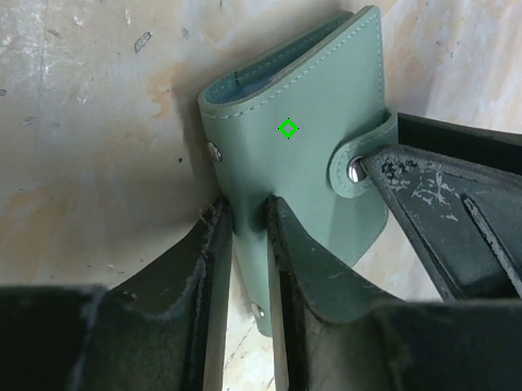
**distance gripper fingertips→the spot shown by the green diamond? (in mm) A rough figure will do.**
approximately 30mm

